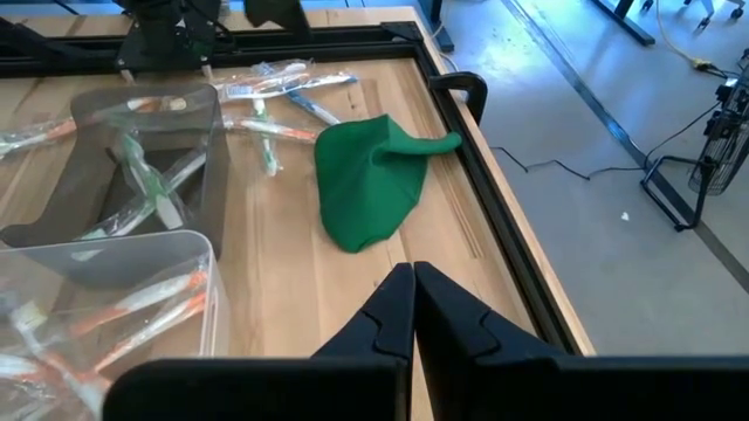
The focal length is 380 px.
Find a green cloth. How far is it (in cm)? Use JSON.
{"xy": [369, 176], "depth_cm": 37.3}
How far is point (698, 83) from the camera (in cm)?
240.5
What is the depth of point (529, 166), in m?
1.788
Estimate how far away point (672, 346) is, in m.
1.253
